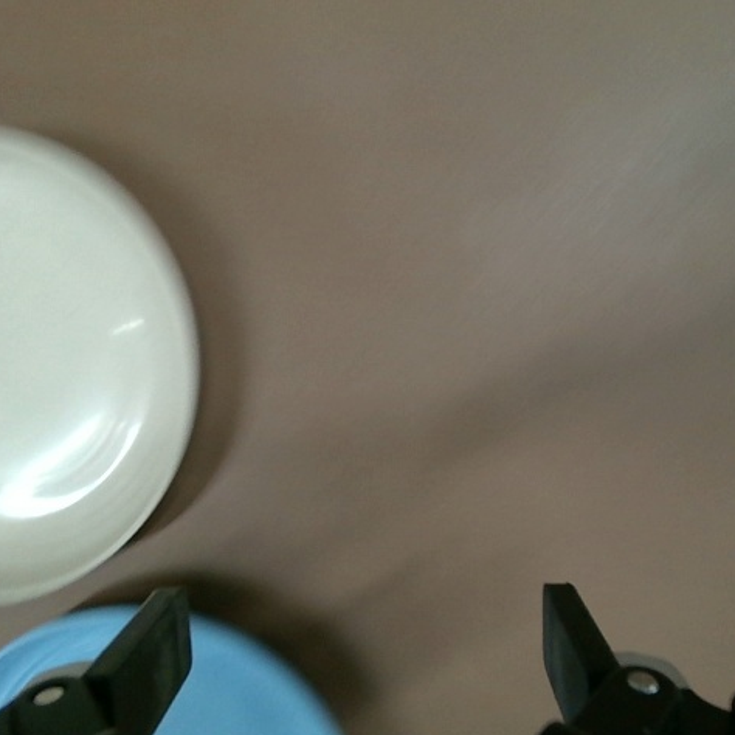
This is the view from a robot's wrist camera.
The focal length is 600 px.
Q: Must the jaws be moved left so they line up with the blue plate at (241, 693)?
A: Yep.
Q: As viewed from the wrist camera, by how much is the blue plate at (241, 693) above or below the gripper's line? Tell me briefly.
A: Go 9.8 centimetres down.
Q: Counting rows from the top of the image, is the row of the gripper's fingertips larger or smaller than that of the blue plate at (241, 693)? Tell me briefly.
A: The row number is smaller for the gripper's fingertips.
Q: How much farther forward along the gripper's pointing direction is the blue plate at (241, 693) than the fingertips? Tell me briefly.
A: 9.9 centimetres in the pointing direction.
